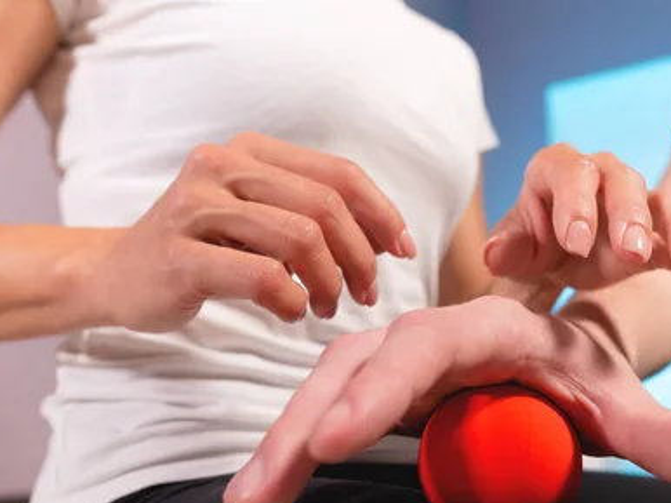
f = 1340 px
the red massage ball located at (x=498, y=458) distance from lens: 0.511 m.
